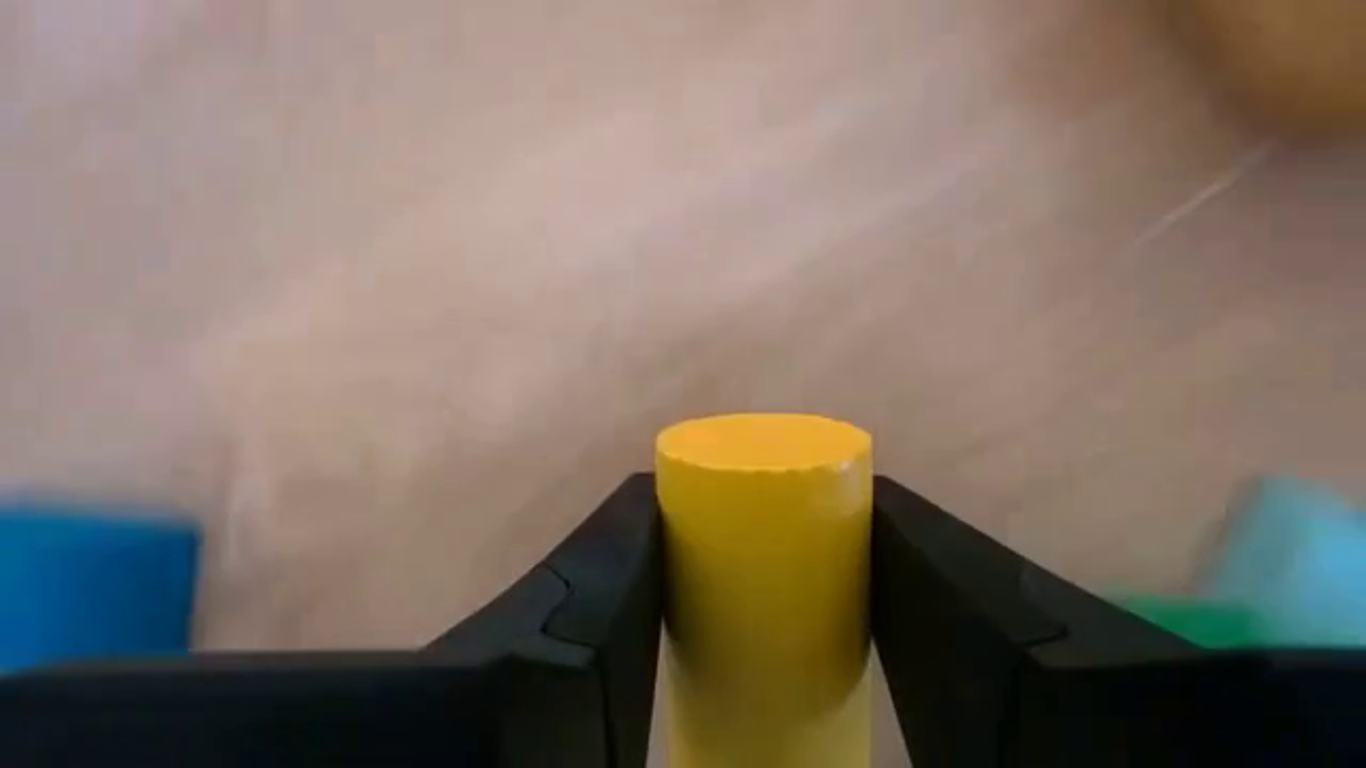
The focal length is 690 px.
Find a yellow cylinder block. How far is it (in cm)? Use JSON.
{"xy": [760, 472], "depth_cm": 7.8}
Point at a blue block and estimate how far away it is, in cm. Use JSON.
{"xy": [97, 564], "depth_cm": 11.9}
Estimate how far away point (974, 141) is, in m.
0.130
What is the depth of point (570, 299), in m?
0.132
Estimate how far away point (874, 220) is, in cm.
13.1
